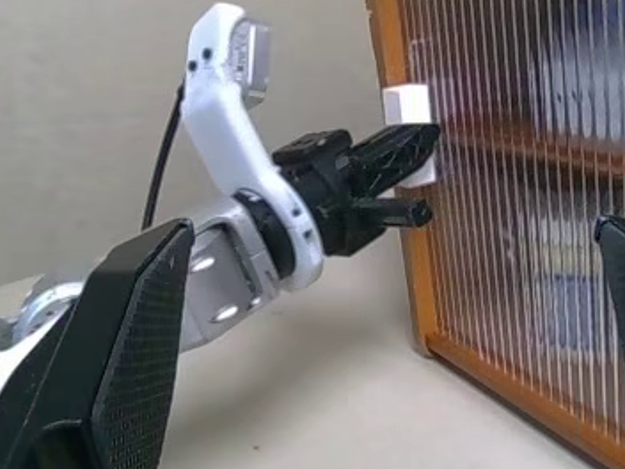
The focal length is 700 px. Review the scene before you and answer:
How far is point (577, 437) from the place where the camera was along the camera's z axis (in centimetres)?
34.3

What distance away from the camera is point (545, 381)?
0.359m

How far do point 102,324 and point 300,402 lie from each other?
1.229 feet

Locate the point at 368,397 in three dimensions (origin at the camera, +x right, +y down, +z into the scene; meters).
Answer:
(0.035, 0.100, 0.437)

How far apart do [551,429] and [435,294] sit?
10.4cm

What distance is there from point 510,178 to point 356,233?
0.081 m

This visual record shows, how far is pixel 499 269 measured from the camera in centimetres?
37.0

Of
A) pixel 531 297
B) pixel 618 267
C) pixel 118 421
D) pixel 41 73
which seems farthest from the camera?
pixel 41 73

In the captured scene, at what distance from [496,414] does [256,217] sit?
0.193 metres

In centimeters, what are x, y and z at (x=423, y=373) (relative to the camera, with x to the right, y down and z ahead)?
(7.1, 8.8, 44.8)

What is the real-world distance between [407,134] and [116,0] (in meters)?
0.604

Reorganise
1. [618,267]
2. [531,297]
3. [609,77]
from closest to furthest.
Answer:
[618,267]
[609,77]
[531,297]

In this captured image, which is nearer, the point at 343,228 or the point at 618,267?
the point at 618,267

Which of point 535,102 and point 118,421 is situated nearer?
point 118,421

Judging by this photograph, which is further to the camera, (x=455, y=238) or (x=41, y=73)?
(x=41, y=73)

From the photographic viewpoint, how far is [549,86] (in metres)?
0.300

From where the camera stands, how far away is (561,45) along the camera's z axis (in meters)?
0.285

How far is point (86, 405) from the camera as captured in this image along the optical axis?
0.230 ft

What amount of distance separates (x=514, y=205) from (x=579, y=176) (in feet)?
0.159

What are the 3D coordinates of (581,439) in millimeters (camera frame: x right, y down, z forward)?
(132, 101, 342)

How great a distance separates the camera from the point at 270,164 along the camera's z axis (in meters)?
0.306

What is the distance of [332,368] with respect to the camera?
1.547ft

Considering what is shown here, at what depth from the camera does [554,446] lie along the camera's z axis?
36.2cm
